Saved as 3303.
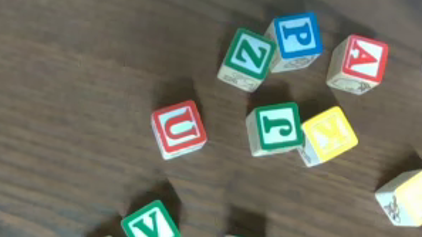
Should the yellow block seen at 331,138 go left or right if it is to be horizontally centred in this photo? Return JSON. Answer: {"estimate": "left"}
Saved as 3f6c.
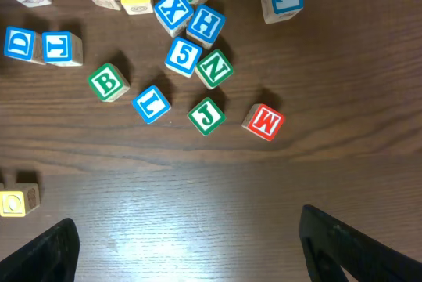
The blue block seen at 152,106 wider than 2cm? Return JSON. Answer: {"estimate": true}
